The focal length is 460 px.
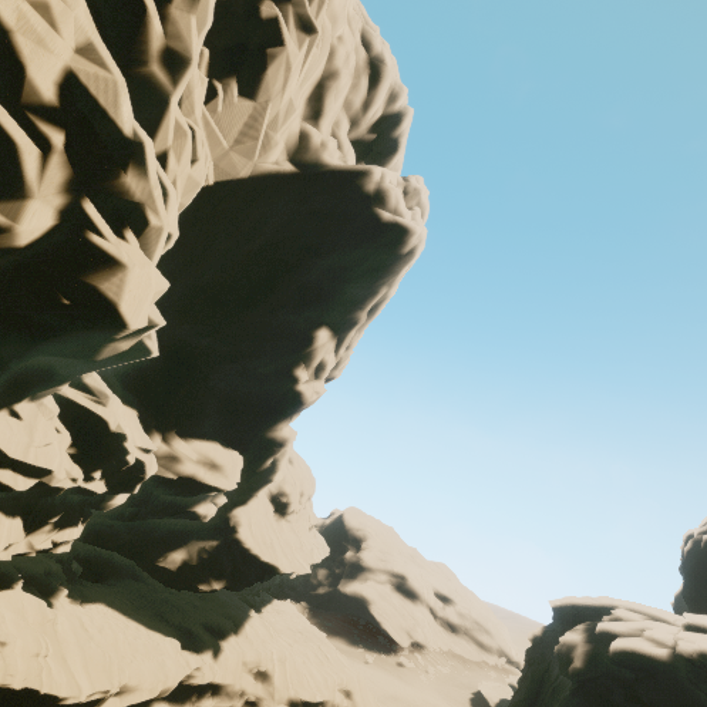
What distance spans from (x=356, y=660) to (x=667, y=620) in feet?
156

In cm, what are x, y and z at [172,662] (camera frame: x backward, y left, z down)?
(-2288, 964, 1633)

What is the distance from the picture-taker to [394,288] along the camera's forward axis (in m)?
35.2

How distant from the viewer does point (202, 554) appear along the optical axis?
2964 centimetres

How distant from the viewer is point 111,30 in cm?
1018

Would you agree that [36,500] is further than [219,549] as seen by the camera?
No

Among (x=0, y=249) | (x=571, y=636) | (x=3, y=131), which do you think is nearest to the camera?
(x=3, y=131)

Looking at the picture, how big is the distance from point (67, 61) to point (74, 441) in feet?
41.0

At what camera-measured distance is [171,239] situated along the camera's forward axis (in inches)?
459

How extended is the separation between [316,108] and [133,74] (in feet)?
48.7

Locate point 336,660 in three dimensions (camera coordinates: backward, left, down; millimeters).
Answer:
(-37307, 1607, 25747)

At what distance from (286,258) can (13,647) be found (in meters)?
20.5

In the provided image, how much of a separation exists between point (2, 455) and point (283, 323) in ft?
58.4

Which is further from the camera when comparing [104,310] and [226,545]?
[226,545]

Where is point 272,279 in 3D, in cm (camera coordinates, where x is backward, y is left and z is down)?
(-2549, 470, -414)

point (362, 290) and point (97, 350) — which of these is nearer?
point (97, 350)

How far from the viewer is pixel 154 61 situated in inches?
432

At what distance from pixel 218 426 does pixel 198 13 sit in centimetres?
2233

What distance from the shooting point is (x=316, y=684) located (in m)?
32.2

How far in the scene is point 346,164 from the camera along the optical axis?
27191 millimetres

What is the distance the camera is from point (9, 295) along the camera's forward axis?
778 centimetres

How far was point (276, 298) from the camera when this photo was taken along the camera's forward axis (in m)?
26.5

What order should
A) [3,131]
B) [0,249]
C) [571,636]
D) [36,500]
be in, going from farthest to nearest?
[571,636]
[36,500]
[0,249]
[3,131]
